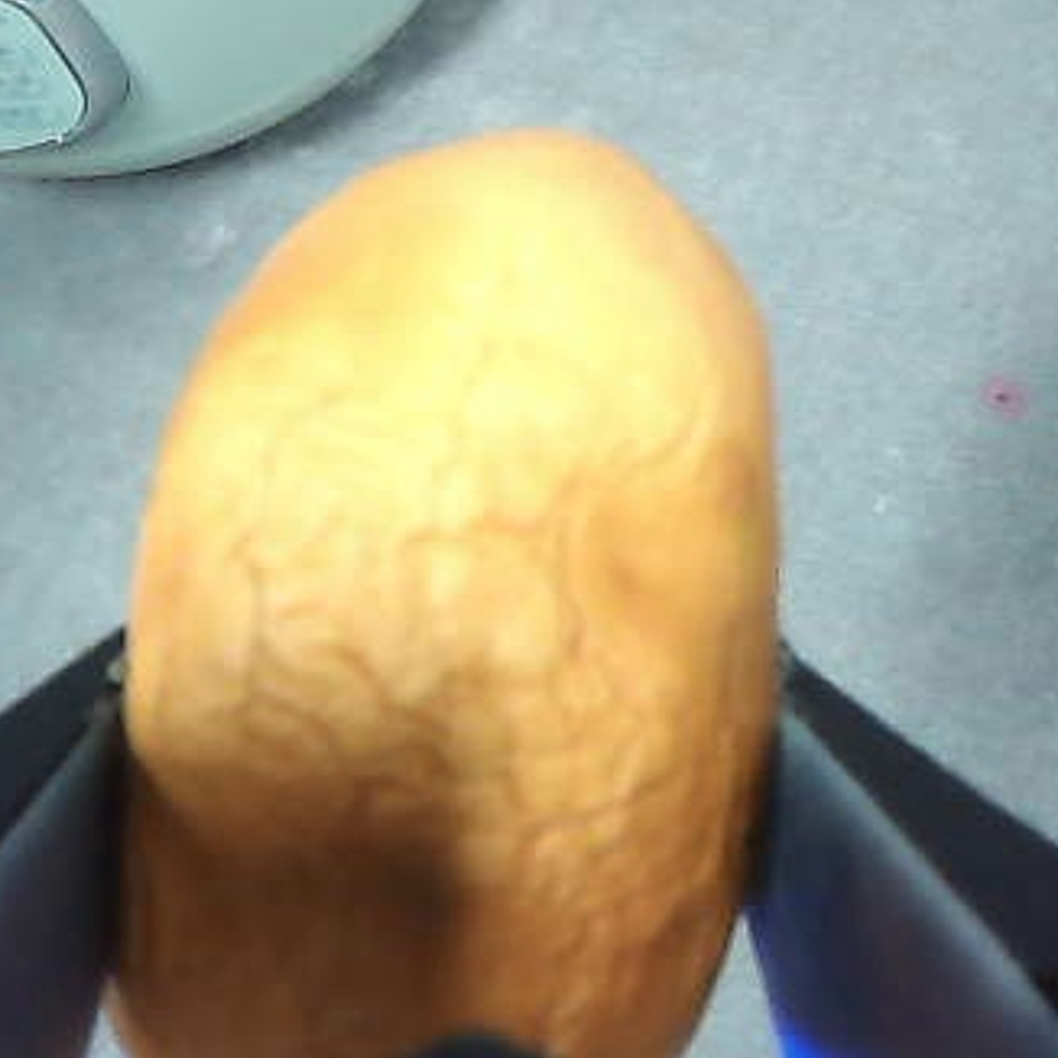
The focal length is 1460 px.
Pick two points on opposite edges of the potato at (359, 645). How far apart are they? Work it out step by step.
Physical size ≈ 4.7 cm
Endpoints: (132, 637), (777, 662)
Size in the image = √((777 - 132)² + (662 - 637)²) = 645 px
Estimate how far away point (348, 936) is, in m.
0.09
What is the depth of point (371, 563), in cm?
9.3
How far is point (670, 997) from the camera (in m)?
0.10
